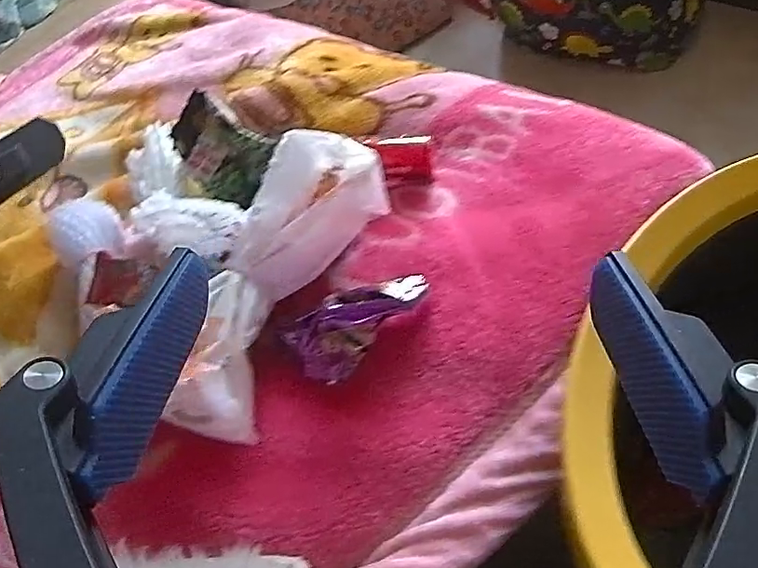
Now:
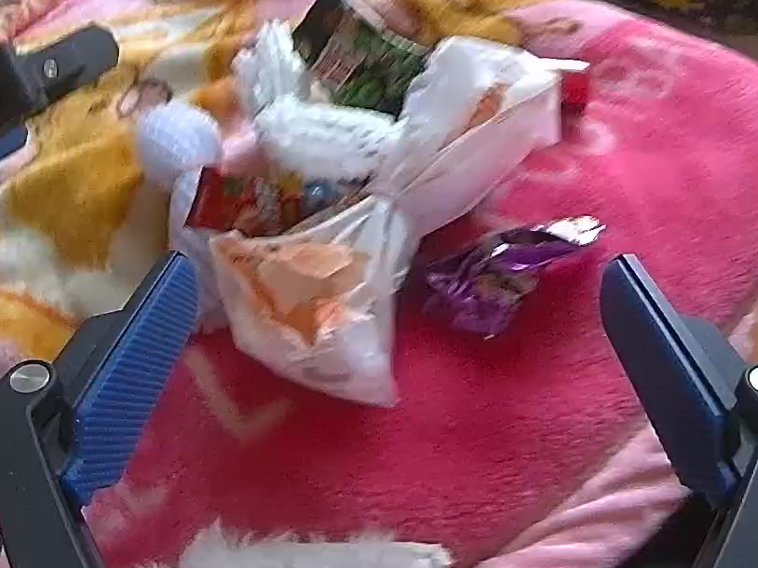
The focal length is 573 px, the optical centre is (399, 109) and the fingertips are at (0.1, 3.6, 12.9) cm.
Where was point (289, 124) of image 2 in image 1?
[155, 215]
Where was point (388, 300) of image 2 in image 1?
[241, 355]
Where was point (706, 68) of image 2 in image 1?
[550, 125]
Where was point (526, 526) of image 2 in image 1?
[380, 542]
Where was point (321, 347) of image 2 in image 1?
[180, 392]
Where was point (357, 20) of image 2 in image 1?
[219, 119]
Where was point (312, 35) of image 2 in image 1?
[186, 134]
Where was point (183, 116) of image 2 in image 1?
[88, 210]
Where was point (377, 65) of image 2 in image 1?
[239, 156]
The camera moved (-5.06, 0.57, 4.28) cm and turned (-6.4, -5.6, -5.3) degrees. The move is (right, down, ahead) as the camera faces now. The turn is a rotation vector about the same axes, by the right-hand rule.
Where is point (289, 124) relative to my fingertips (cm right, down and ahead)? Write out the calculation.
Same point in image 1: (155, 215)
Lens distortion: too large to triangulate
Depth by eye ≈ 23.1 cm
Right of the camera = (x - centre x) × depth / focal length = (289 - 399) × 23.1 / 573 = -4.4 cm
Down from the camera = (y - centre y) × depth / focal length = (124 - 109) × 23.1 / 573 = 0.6 cm
From the fingertips = (right, down, depth) - fingertips = (-4.4, 0.6, 23.1) - (0.1, 3.6, 12.9) = (-4.5, -3.0, 10.2) cm
Is that point where the fingertips would close? no
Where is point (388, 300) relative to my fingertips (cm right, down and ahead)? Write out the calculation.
Same point in image 1: (241, 355)
Lens distortion: too large to triangulate
Depth by eye ≈ 20.0 cm
Right of the camera ≈ -0.4 cm
Down from the camera ≈ 6.9 cm
From the fingertips = (right, down, depth) - fingertips = (-0.4, 6.9, 20.0) - (0.1, 3.6, 12.9) = (-0.5, 3.3, 7.1) cm
Is that point where the fingertips would close? no
